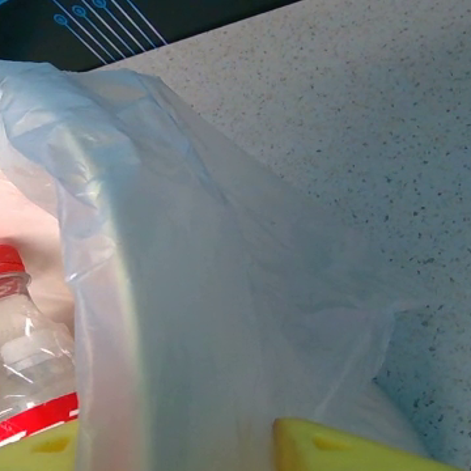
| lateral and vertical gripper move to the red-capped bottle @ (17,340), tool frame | left by 75 millimetres; down by 63 millimetres |
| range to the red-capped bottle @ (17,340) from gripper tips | 154 millimetres |
